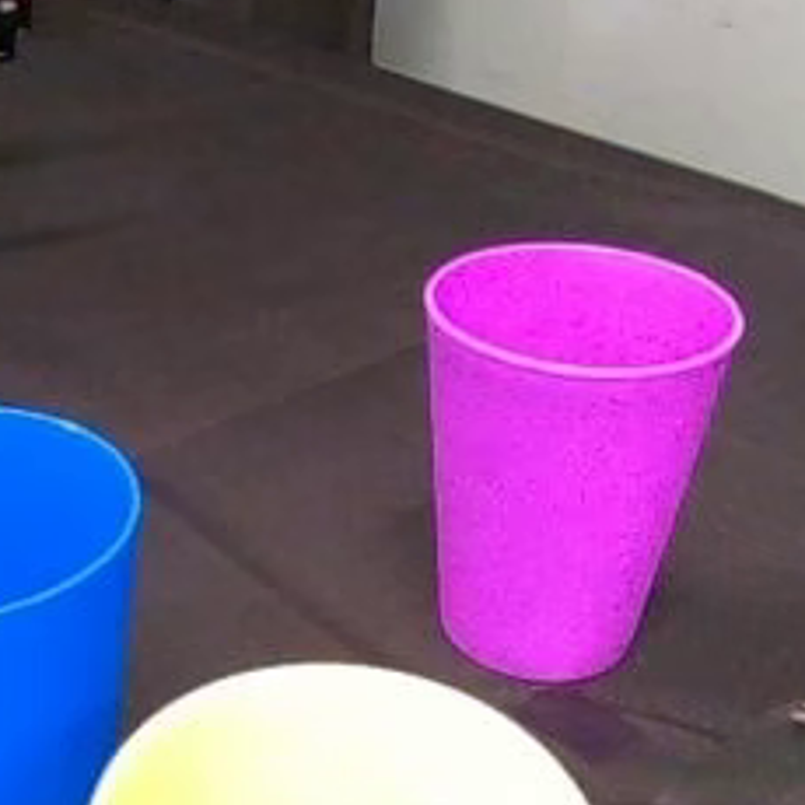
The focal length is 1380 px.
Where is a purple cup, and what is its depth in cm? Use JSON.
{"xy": [603, 421], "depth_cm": 25.6}
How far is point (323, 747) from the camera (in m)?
0.17
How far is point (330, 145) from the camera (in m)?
0.62
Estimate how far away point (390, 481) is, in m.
0.38
